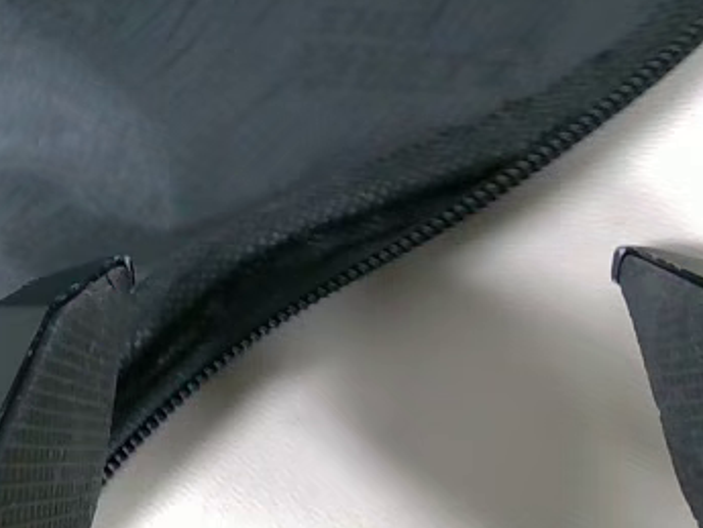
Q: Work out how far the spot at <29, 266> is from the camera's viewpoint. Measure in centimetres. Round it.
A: 13
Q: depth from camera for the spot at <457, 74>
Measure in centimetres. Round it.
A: 12
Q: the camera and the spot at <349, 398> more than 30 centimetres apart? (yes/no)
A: no
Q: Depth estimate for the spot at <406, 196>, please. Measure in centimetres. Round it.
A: 11
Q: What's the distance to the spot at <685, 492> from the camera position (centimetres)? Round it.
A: 9
